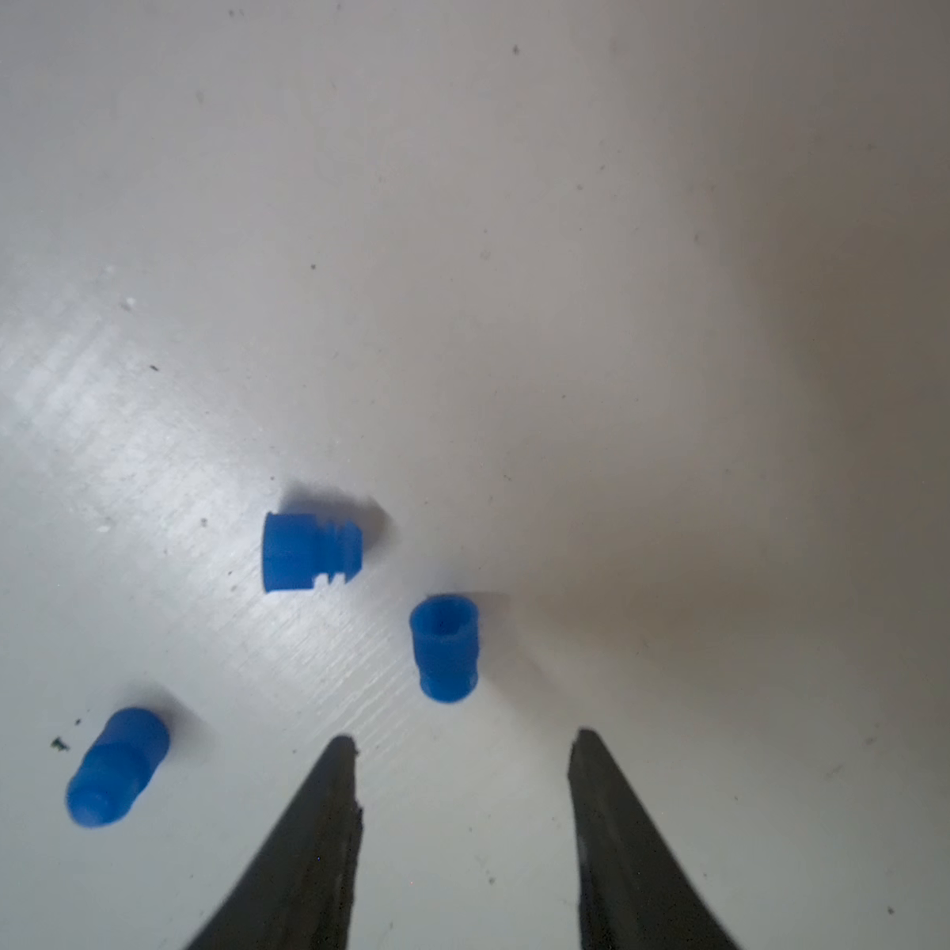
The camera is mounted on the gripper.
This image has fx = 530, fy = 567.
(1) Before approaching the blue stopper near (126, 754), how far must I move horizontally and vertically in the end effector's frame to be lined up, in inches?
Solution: To center the blue stopper near (126, 754) on the tool axis, the gripper moves 3.0in left and 0.8in down.
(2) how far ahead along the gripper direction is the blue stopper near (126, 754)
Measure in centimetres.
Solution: The axial distance from the jaws to the blue stopper near (126, 754) is 1.8cm.
